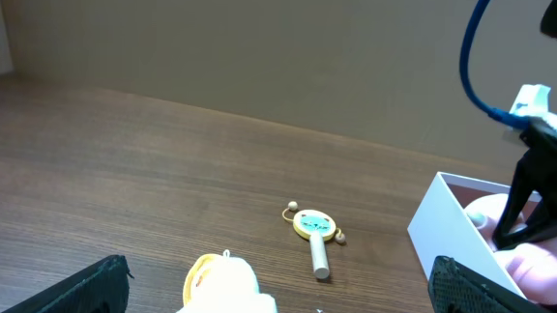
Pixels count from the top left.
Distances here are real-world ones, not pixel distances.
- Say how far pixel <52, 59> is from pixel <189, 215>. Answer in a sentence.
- From pixel <52, 59> to pixel <189, 215> it is 482 mm.
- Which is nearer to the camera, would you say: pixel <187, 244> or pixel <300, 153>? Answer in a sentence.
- Looking at pixel <187, 244> and pixel <300, 153>, the camera sits closer to pixel <187, 244>.
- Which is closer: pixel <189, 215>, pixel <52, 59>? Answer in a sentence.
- When pixel <189, 215> and pixel <52, 59> are compared by distance to the camera, the closer is pixel <189, 215>.
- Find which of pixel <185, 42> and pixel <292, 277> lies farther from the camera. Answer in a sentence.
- Comparing pixel <292, 277> and pixel <185, 42>, the more distant object is pixel <185, 42>.
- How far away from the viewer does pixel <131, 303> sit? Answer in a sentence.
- Pixel <131, 303> has a depth from the camera of 253 mm.
